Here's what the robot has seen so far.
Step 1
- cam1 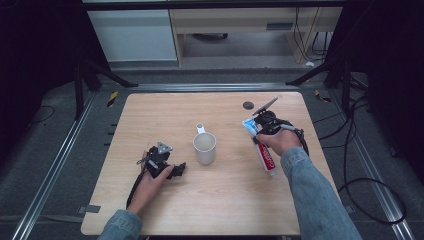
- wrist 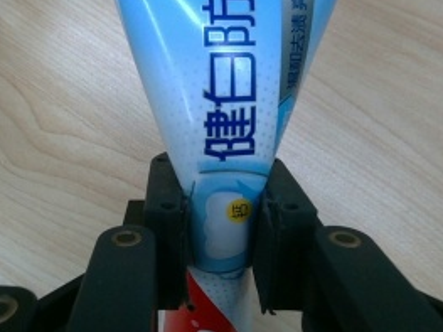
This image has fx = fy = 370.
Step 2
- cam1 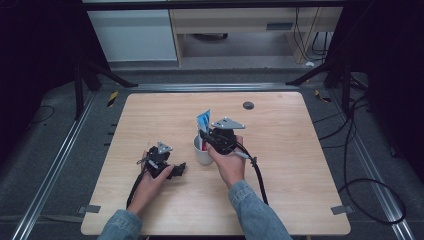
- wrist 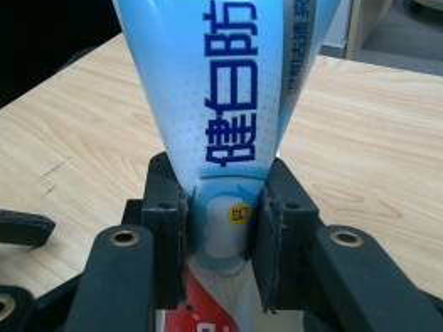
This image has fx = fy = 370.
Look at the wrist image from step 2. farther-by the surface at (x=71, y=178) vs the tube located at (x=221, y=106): 24 centimeters.
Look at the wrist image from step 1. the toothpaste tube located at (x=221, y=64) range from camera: 7 centimeters.
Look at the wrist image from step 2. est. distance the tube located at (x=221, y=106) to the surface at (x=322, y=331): 5 centimeters.
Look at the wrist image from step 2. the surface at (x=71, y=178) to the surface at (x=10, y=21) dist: 112 centimeters.
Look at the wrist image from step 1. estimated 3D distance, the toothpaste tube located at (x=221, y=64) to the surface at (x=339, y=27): 15 centimeters.
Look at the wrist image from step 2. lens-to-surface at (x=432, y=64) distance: 141 centimeters.
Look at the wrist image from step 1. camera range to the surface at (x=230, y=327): 10 centimeters.
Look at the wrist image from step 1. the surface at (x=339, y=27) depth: 20 centimeters.
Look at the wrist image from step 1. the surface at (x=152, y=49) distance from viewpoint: 7 centimeters.
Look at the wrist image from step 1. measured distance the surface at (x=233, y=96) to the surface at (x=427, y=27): 18 centimeters.
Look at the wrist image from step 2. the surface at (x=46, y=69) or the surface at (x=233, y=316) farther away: The surface at (x=46, y=69).
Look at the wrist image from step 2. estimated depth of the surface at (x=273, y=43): 7 centimeters.
